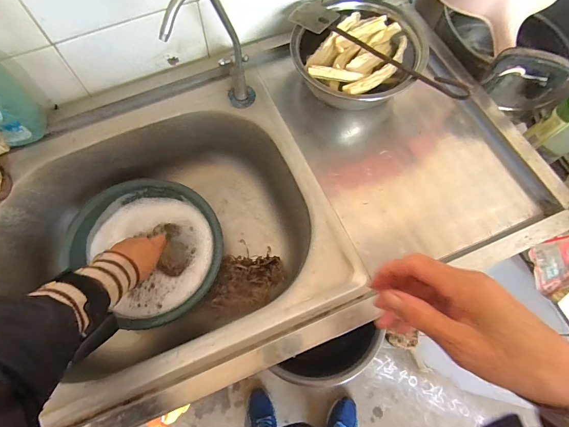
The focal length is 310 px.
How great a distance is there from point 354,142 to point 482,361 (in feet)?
1.138

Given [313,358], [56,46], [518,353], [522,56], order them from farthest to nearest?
1. [313,358]
2. [522,56]
3. [56,46]
4. [518,353]

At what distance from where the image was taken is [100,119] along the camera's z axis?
457mm

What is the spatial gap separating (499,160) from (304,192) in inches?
11.00

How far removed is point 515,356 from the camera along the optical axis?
0.198 meters

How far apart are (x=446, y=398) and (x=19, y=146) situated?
1330 mm

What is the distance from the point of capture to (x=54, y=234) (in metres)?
0.486

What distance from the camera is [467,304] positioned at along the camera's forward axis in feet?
0.709

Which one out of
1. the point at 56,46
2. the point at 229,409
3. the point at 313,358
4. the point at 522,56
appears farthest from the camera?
the point at 229,409

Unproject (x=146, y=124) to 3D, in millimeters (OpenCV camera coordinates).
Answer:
(-219, -138, 481)

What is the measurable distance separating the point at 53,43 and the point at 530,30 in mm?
803

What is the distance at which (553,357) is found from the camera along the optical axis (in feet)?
0.634

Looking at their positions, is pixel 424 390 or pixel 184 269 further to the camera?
pixel 424 390

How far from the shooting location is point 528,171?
0.460 metres

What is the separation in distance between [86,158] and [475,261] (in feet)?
1.854

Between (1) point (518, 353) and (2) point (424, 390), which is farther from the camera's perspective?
(2) point (424, 390)

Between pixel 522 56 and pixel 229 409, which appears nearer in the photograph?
pixel 522 56

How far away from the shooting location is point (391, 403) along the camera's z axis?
1058 millimetres

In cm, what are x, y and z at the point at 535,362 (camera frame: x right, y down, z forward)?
(14.4, 8.6, 19.4)

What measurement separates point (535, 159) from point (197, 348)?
0.502 metres

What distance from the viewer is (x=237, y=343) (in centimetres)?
36.2

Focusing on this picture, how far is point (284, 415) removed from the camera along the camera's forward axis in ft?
3.291

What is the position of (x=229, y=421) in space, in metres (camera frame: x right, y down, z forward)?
(-0.184, 0.679, 0.991)
